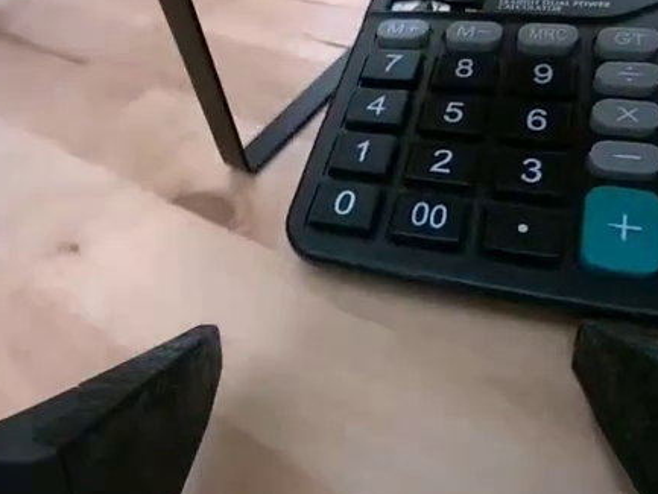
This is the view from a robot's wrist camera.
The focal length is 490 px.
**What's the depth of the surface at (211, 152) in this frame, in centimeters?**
The z-distance from the camera to the surface at (211, 152) is 17.3 cm.

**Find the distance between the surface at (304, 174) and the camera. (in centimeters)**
Measured from the camera, the surface at (304, 174) is 13.7 cm away.

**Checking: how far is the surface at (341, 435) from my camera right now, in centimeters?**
From the viewpoint of this photo, the surface at (341, 435) is 10.5 cm away.

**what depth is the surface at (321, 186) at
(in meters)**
Looking through the camera, the surface at (321, 186) is about 0.132 m away.

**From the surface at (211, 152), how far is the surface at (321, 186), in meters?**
distance from the surface at (211, 152) to the surface at (321, 186) is roughly 0.059 m

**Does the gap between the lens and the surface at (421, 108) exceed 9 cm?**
yes

